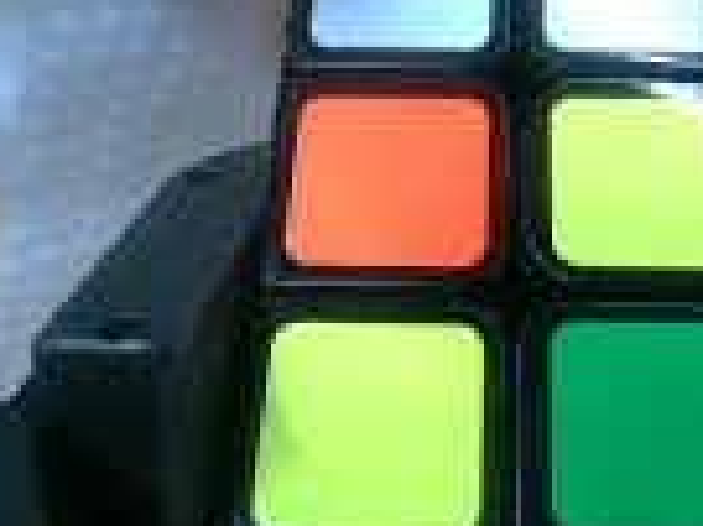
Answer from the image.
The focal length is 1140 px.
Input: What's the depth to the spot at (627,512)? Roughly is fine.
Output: Approximately 6 cm
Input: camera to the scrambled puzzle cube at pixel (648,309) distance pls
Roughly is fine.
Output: Approximately 7 cm
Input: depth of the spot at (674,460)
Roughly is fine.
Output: Approximately 7 cm
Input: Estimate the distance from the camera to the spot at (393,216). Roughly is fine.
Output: Approximately 7 cm
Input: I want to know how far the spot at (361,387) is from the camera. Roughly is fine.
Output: Approximately 7 cm
